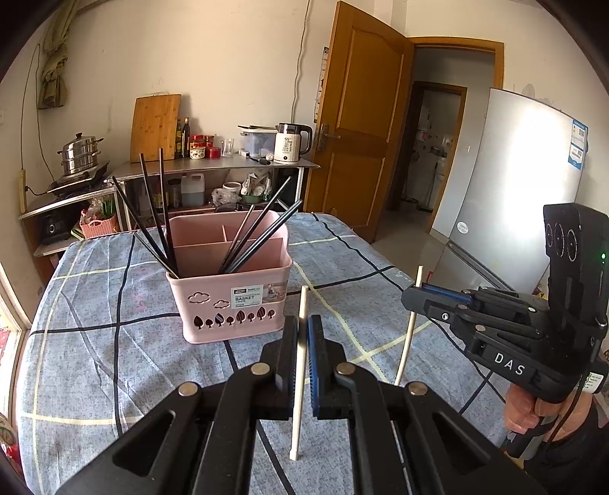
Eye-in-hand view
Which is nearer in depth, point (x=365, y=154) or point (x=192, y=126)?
point (x=192, y=126)
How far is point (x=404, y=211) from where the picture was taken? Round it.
3.2 m
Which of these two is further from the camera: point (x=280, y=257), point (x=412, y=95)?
point (x=412, y=95)
